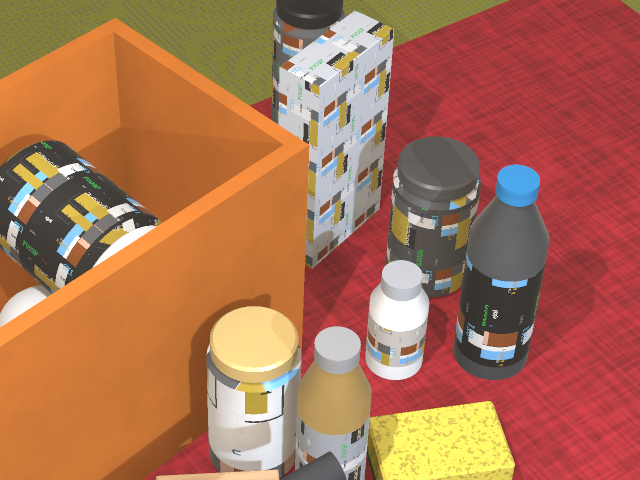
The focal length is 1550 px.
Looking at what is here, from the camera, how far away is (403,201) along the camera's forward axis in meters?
1.193

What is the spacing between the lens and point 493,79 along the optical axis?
1.464 metres

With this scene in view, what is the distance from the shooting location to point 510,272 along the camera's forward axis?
111.4cm

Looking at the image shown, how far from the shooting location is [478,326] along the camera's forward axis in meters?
1.161

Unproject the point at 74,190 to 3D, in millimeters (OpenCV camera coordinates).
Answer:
(-169, -34, 1066)

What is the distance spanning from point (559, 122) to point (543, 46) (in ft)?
0.376

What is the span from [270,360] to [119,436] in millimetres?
121

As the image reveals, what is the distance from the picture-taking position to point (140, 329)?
3.326 feet

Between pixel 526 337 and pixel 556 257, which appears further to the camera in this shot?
pixel 556 257

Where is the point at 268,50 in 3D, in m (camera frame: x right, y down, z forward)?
(-0.091, -0.336, 2.748)

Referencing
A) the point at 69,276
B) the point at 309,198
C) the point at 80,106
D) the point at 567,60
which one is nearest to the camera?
the point at 69,276

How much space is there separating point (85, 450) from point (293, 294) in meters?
0.199

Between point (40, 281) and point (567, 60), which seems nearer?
point (40, 281)

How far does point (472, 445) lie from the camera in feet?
3.635

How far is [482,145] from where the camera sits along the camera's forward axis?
1.395 metres

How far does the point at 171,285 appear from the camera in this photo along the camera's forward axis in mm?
1014

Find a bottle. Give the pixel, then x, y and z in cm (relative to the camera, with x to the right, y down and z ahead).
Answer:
(502, 279), at (13.2, 2.9, 111.9)

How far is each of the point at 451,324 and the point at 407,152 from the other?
0.476 ft
